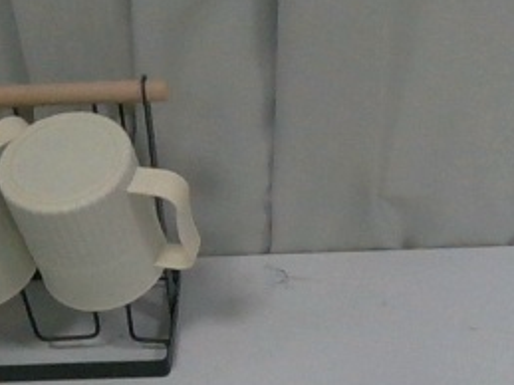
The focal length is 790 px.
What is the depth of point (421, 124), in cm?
57.6
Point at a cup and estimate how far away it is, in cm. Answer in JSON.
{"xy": [76, 187], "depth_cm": 42.0}
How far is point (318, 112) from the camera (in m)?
0.561
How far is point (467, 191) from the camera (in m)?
0.617
